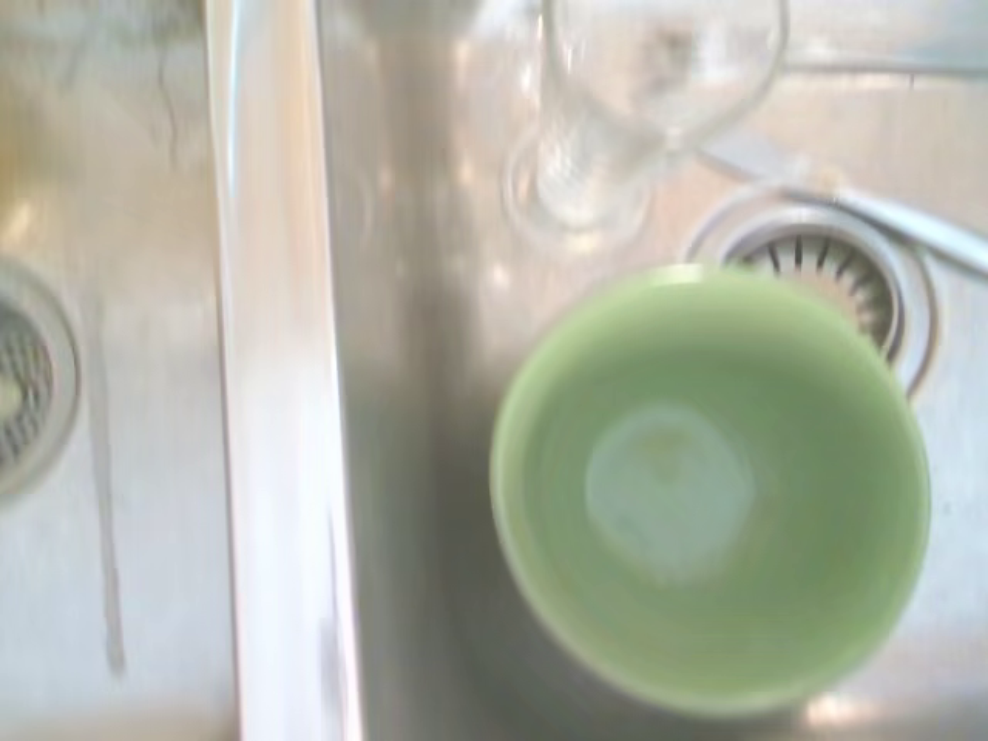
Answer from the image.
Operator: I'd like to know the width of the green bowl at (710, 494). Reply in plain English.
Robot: The green bowl at (710, 494) has a width of 15.7 cm.
